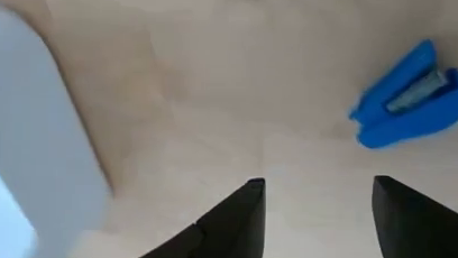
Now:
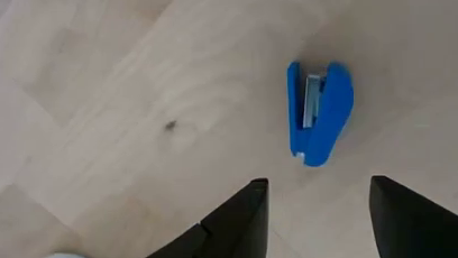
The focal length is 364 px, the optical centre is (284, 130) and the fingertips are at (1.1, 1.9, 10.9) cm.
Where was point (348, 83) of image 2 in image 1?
out of view
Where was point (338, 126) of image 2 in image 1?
[423, 130]
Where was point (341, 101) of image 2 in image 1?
[446, 118]
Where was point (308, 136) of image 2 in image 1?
[385, 119]
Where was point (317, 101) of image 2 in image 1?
[421, 97]
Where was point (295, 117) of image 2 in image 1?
[389, 96]
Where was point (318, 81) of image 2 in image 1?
[439, 83]
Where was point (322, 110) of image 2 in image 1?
[423, 112]
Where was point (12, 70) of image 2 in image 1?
out of view
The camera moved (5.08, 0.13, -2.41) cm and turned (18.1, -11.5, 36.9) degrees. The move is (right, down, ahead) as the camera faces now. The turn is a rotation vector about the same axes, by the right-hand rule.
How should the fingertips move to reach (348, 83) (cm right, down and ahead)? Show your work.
Same point in image 1: out of view, so can't triangulate
Depth ≈ 13.1 cm
Right of the camera = (x - centre x) * depth / focal length = (348 - 284) * 13.1 / 364 = 2.3 cm
Down from the camera = (y - centre y) * depth / focal length = (83 - 130) * 13.1 / 364 = -1.7 cm
From the fingertips = (right, down, depth) - fingertips = (2.3, -1.7, 13.1) - (1.1, 1.9, 10.9) = (1.2, -3.6, 2.2) cm
Between the fingers? no
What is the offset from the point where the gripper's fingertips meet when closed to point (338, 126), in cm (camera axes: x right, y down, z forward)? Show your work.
Same point in image 1: (423, 130)
Lens distortion: small
Without the rotation = (423, 130) rotated by (-18.1, 11.5, -36.9) degrees = (518, 126)
Disparity in x = 518 - 338 = 180 px
Pixels from centre = 518 - 284 = 234 px
Depth = (focal length * move right - pixels from centre * move ahead) / disparity = (364 * 5.08 - 234 * (-2.41)) / 180 = (1849.12 - (-563.94)) / 180 = 2413.06 / 180 = 13.4 cm
Right of the camera = (x - centre x) * depth / focal length = (338 - 284) * 13.4 / 364 = 2.0 cm
Down from the camera = (y - centre y) * depth / focal length = (126 - 130) * 13.4 / 364 = -0.1 cm
From the fingertips = (right, down, depth) - fingertips = (2.0, -0.1, 13.4) - (1.1, 1.9, 10.9) = (0.9, -2.0, 2.5) cm
Between the fingers? no
